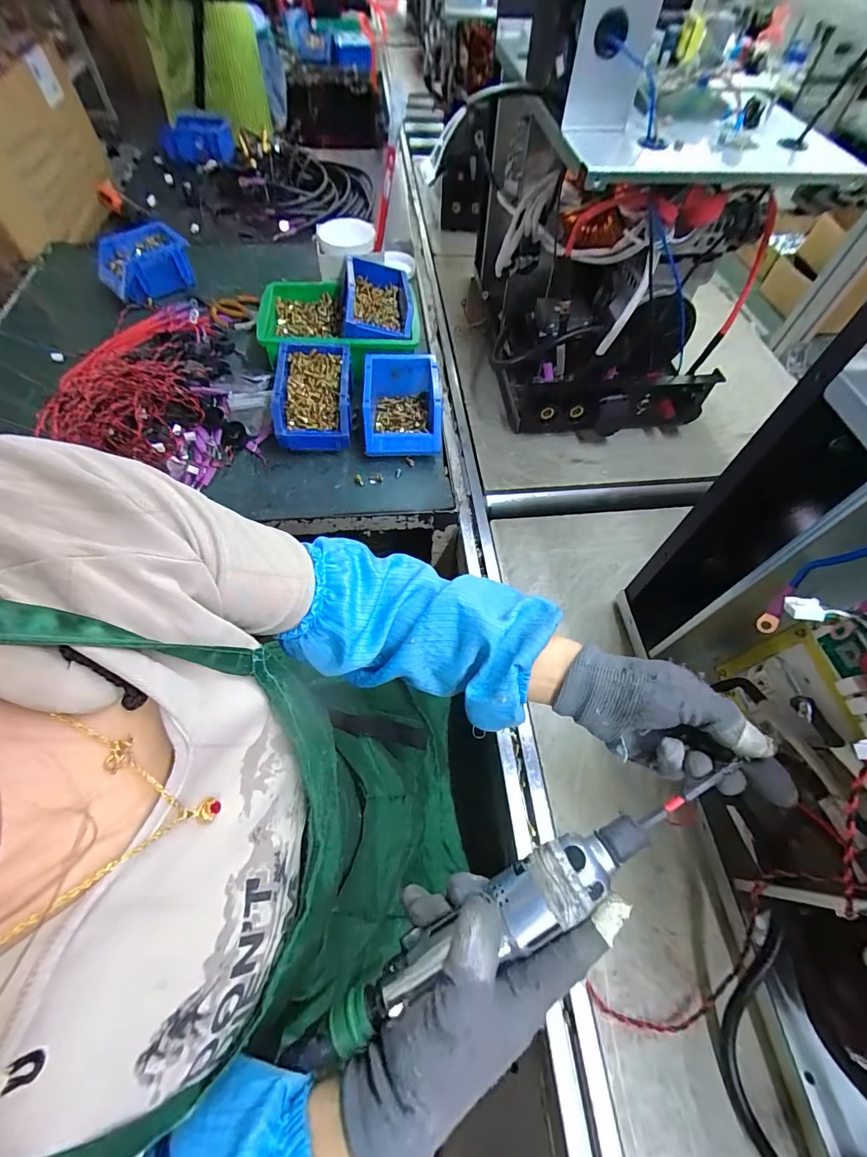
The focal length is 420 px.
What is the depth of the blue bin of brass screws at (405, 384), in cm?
62.3
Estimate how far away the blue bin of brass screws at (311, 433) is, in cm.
63.1
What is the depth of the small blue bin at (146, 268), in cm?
78.0
